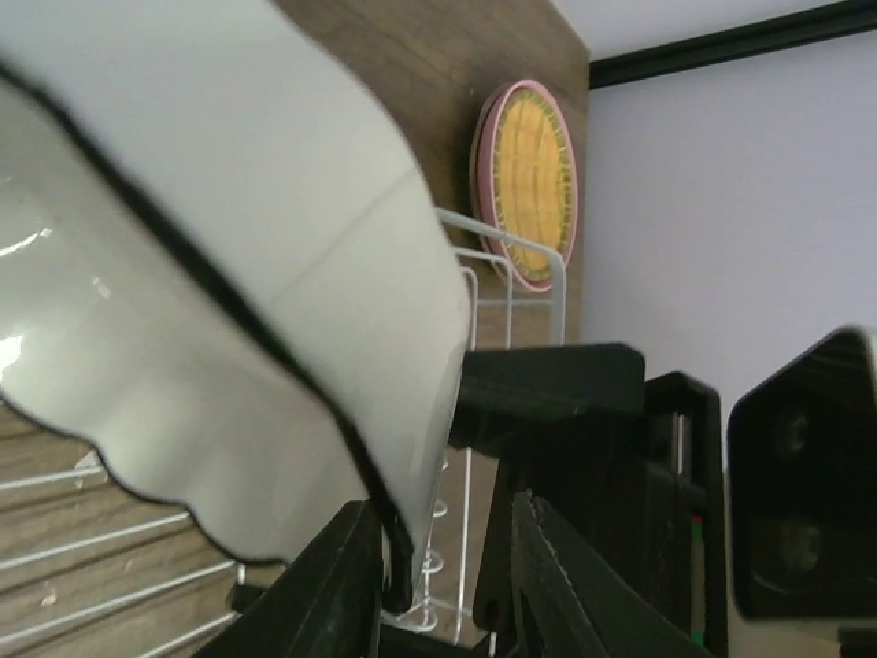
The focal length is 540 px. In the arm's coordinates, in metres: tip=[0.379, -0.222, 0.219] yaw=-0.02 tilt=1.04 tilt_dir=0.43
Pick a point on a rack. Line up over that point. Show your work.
Rack: pixel (32, 631)
Where the gripper would land: (7, 412)
Offset right in the picture ~ 0.006 m
Offset up in the picture ~ -0.092 m
Picture right, in the arm's axes = (cos(yaw), sin(yaw)) = (cos(-0.02), sin(-0.02)) = (1.000, -0.020)
Picture up, in the arm's axes = (-sin(yaw), cos(yaw)) = (0.020, 1.000)
Move = offset right * picture right + offset up * picture up = 0.006 * (1.000, -0.020) + (-0.092) * (0.020, 1.000) = (0.004, -0.092) m
New position = tip + move = (0.379, -0.222) + (0.004, -0.092) = (0.383, -0.314) m
Length of the move = sqrt(0.004**2 + (-0.092)**2) = 0.092 m
Already lined up (within 0.02 m)? 0.092 >= 0.02, so no
